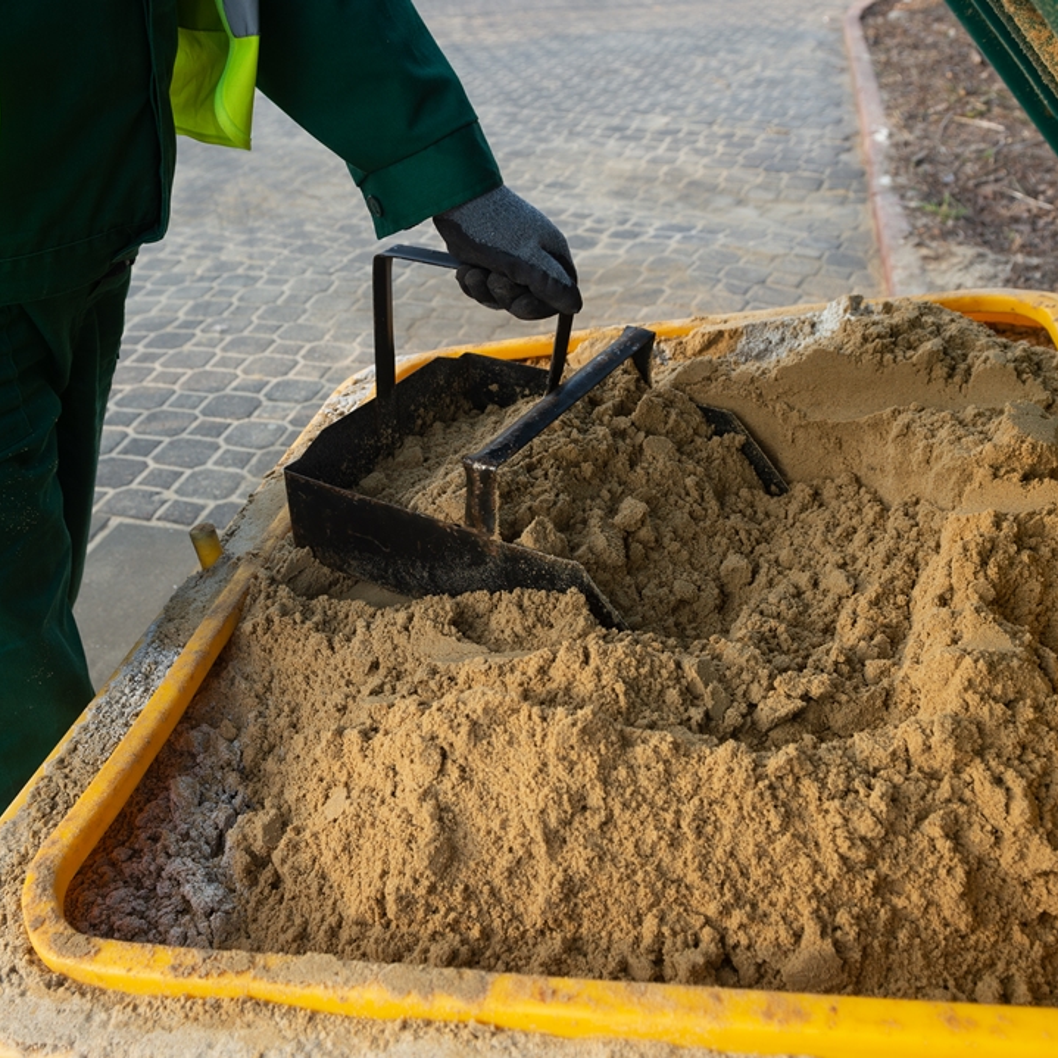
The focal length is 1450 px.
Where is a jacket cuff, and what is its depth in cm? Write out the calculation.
Position in the image: (428, 180)
Opposite edges: (367, 208), (489, 153)
Size in the image = sqrt((489 - 367)^2 + (208 - 153)^2) = 134 px
True size ≈ 10.6 cm
Distance from the camera = focal length * true size / size in the image = 1450 * 10.6 / 134 = 114.7 cm
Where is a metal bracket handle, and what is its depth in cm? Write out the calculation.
Position in the image: (545, 418)
Opposite edges: (464, 502), (642, 327)
Size in the image = sqrt((642 - 464)^2 + (502 - 327)^2) = 250 px
True size ≈ 17.5 cm
Distance from the camera = focal length * true size / size in the image = 1450 * 17.5 / 250 = 101.5 cm
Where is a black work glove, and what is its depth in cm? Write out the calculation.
Position in the image: (512, 256)
Opposite edges: (453, 208), (579, 311)
Size in the image = sqrt((579 - 453)^2 + (311 - 208)^2) = 163 px
True size ≈ 13.0 cm
Distance from the camera = focal length * true size / size in the image = 1450 * 13.0 / 163 = 115.6 cm
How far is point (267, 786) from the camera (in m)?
0.942
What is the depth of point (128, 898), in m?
0.874
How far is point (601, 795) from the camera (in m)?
0.848
